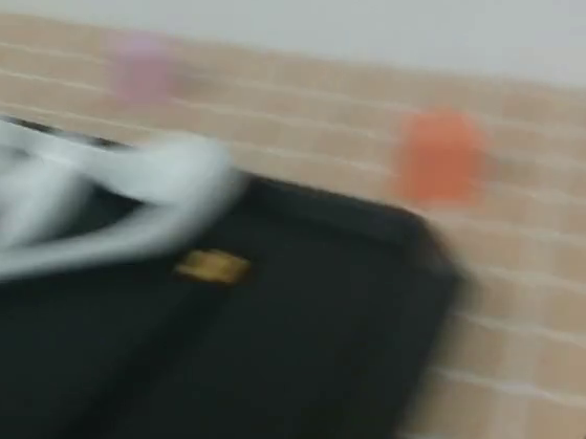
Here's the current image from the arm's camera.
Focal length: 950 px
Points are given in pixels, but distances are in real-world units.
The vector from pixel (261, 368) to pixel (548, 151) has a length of 24.4 centimeters.
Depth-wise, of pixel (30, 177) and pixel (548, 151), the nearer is pixel (30, 177).
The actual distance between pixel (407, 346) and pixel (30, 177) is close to 19.2 centimeters.
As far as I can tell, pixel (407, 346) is 36.7 centimeters from the camera.
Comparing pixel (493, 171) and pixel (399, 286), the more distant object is pixel (493, 171).
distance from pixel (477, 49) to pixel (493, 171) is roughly 11.7 centimeters
